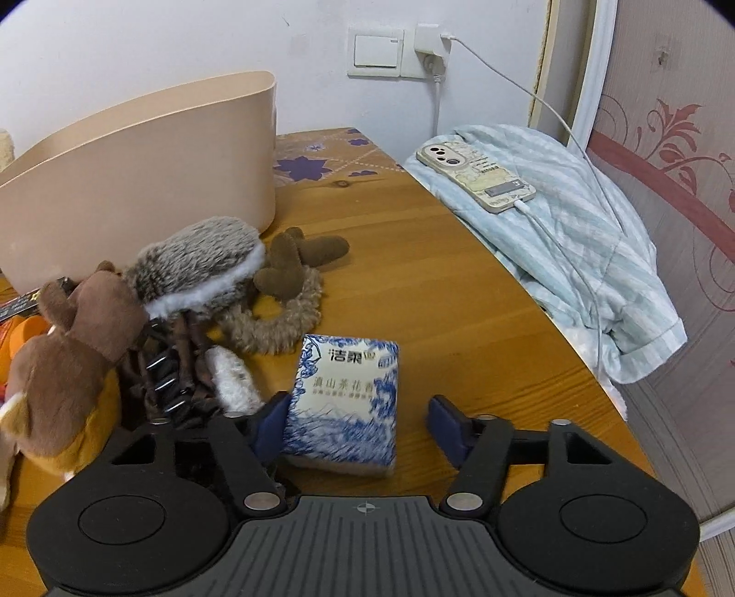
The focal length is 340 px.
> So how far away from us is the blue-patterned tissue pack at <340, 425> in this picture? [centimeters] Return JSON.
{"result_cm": 12.1}
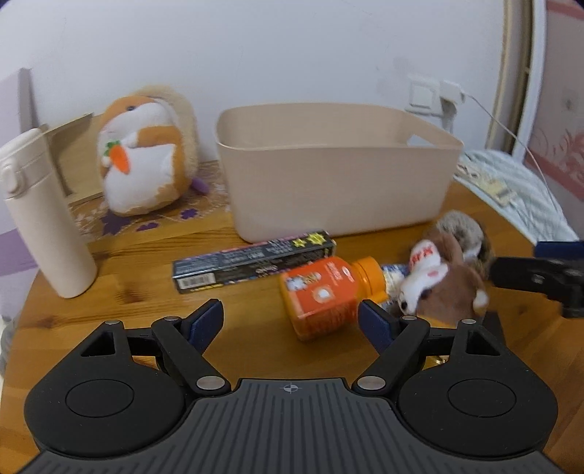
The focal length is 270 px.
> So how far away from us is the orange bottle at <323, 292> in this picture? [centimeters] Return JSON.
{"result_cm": 20.1}
